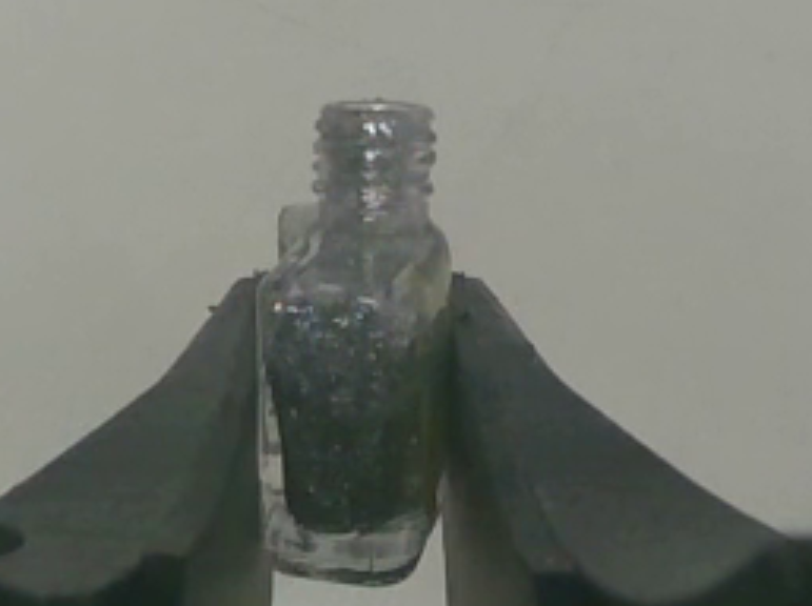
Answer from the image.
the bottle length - 4.7 cm.
